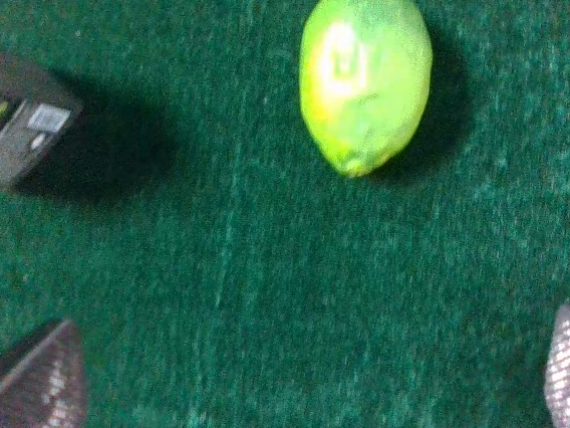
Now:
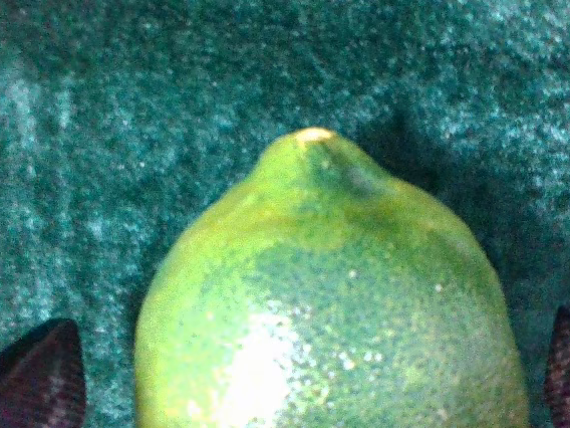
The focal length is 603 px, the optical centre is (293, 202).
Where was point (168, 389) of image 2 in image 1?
[317, 30]
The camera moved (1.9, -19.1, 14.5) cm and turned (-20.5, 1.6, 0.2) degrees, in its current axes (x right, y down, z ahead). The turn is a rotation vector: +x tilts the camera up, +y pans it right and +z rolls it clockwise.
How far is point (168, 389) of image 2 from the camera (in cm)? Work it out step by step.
Same point in image 1: (317, 30)
Lens distortion: small
Without the rotation = (317, 30) rotated by (20.5, -1.6, -0.2) degrees = (302, -243)
Parallax in y = -243 - 389 = -632 px
Pixels from centre = -243 - 202 = -445 px
Depth = (focal length * move down - pixels from centre * move ahead) / parallax = (603 * (-19.1) - (-445) * 14.5) / (-632) = (-11517.3 - (-6452.5)) / (-632) = -5064.8 / (-632) = 8.0 cm
